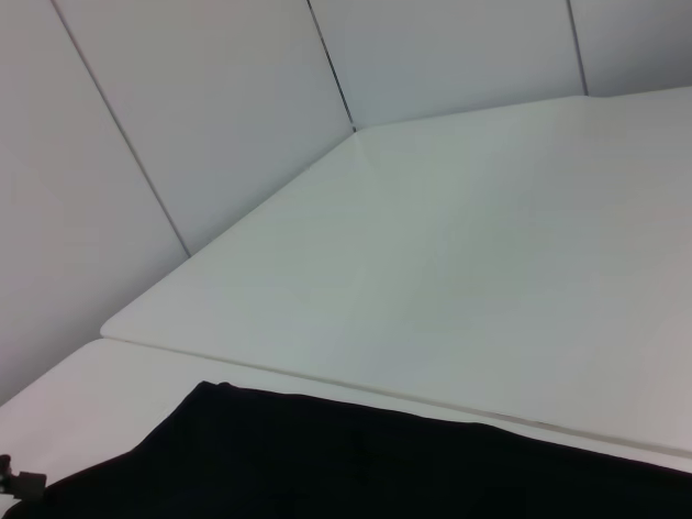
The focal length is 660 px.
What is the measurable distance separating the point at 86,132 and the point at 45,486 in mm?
456

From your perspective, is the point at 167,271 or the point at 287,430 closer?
the point at 287,430

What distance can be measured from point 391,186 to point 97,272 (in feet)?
1.33

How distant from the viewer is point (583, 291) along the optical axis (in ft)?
1.76

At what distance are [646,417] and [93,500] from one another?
0.40 m

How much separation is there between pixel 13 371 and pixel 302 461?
1.659 ft

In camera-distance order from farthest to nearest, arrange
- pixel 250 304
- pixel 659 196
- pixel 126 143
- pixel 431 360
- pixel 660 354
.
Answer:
1. pixel 126 143
2. pixel 250 304
3. pixel 659 196
4. pixel 431 360
5. pixel 660 354

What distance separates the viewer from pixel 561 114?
909 mm

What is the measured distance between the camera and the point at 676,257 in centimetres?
53.3

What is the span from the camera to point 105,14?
852mm

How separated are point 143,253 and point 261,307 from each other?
28.2 centimetres

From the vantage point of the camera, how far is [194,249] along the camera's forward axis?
3.229ft

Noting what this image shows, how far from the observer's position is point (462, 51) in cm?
101.0

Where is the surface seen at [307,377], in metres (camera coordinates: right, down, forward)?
(-0.034, 0.102, 0.574)

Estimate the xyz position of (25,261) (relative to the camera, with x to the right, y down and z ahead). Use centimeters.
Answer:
(-38.6, 0.2, 81.3)

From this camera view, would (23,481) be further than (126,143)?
No

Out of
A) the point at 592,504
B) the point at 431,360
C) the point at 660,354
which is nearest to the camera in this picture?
the point at 592,504

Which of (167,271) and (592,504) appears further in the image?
(167,271)

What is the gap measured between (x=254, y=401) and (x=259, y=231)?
41.5 centimetres

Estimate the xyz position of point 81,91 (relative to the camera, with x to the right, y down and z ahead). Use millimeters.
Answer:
(-329, -209, 840)

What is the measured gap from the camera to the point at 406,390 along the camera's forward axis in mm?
507

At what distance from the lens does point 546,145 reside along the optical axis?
2.733ft

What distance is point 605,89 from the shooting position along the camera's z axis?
926 millimetres
